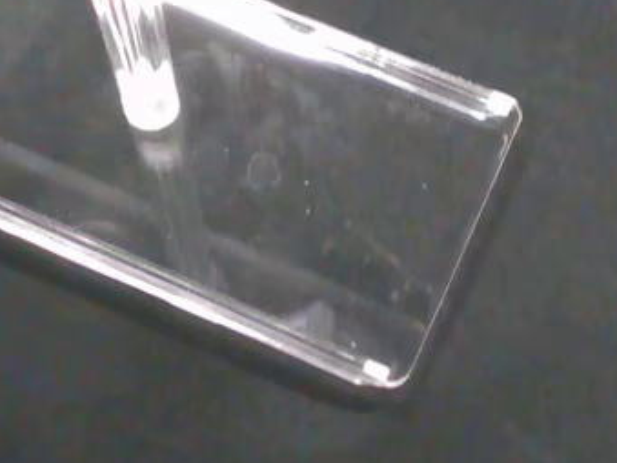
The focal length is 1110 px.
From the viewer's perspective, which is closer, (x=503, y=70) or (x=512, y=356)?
(x=512, y=356)

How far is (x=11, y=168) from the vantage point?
12.67 inches

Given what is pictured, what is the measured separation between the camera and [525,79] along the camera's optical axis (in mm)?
337

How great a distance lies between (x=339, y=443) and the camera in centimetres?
29.0

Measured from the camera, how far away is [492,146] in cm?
32.6

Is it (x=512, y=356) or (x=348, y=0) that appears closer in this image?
(x=512, y=356)

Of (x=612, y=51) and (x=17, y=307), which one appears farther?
(x=612, y=51)

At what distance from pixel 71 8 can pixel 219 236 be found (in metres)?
0.09

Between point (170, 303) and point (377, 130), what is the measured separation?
0.261 feet

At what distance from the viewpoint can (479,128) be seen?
0.33 m

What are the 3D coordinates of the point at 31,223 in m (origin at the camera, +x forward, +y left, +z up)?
(0.315, 0.077, 0.002)

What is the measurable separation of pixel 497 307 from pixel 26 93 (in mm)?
151

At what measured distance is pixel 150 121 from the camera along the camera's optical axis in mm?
324

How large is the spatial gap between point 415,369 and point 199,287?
0.208ft

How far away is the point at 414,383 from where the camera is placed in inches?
11.66

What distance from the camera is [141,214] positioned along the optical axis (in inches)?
12.43

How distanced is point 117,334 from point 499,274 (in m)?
0.11

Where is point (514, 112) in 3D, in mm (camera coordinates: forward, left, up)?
(331, -62, 36)

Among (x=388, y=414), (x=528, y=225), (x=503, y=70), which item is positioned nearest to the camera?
(x=388, y=414)

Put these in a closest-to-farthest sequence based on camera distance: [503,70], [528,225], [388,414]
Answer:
[388,414] → [528,225] → [503,70]

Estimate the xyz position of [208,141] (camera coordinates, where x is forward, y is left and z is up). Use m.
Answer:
(0.325, 0.029, 0.026)

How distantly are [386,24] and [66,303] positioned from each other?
130 millimetres

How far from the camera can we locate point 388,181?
321mm
